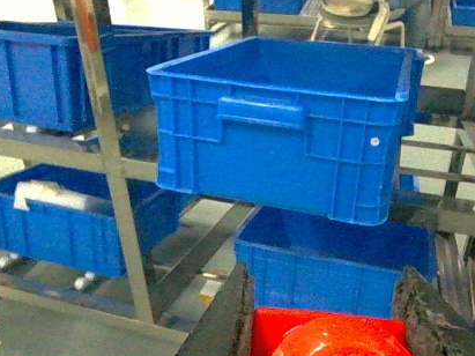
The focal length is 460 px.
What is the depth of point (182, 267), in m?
1.123
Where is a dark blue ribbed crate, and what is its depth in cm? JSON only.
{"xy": [1, 71], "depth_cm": 83.7}
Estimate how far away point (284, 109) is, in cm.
52.8
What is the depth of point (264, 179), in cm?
59.8
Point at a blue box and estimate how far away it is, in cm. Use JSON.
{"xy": [279, 123], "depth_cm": 53.5}
